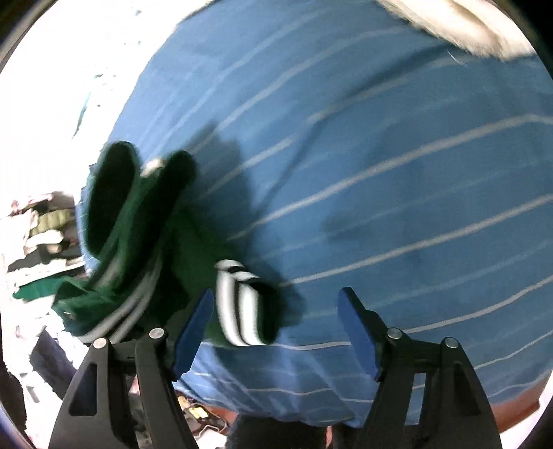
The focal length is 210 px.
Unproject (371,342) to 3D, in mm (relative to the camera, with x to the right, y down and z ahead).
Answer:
(36, 41, 71)

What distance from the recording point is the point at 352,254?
185mm

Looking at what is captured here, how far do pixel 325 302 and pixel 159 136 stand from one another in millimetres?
387

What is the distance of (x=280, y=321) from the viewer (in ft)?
0.76

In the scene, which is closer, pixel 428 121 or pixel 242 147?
pixel 428 121

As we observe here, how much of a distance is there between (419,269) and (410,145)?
102 millimetres

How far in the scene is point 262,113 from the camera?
215 millimetres

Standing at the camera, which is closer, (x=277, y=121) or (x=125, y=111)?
(x=277, y=121)

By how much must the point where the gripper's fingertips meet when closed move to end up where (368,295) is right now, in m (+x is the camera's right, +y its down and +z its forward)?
(0.082, 0.017, 0.050)

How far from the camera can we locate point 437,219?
0.446 ft

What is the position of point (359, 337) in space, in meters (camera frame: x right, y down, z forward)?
(0.036, 0.045, 0.083)

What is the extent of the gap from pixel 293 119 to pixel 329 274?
0.16 metres

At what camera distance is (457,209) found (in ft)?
0.41

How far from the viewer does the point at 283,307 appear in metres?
0.23

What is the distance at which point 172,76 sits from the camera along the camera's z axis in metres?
0.29

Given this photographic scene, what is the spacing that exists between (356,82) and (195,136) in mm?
233

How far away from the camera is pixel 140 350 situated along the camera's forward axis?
0.06 metres

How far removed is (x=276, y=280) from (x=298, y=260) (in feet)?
0.12

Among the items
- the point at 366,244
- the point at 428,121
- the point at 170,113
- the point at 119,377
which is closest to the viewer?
the point at 119,377

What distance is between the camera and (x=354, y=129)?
162 millimetres

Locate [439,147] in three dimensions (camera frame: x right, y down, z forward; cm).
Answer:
(12.7, -7.0, 12.3)

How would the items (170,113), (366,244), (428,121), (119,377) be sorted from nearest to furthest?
(119,377) → (428,121) → (366,244) → (170,113)

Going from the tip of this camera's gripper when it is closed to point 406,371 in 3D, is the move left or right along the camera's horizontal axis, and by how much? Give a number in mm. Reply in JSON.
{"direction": "right", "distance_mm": 42}

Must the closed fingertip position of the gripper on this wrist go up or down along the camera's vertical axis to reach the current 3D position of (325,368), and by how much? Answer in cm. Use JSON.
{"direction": "down", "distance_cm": 11.8}

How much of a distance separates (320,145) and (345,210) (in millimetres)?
65

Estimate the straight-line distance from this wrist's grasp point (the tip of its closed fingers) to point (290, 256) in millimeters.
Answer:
90
